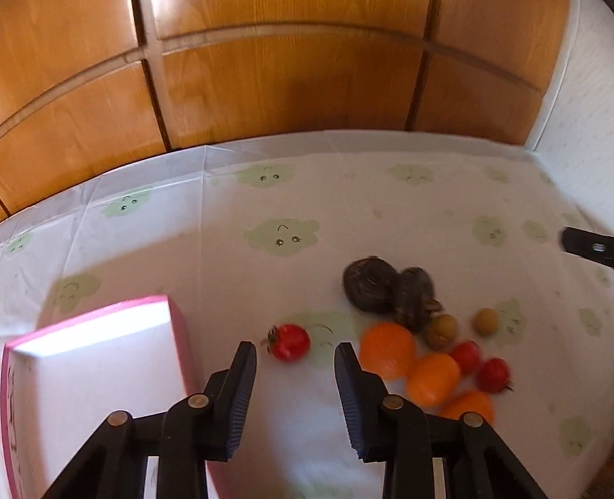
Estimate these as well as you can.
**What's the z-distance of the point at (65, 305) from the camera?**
17.7 centimeters.

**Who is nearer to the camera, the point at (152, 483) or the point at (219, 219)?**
The point at (152, 483).

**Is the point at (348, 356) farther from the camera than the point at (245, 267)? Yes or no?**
No.

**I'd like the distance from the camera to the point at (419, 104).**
38.4 centimeters.

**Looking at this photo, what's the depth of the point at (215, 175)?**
29.4 centimeters.

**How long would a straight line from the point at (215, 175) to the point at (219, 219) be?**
7.5 centimeters.

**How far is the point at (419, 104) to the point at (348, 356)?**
44.3 centimeters.

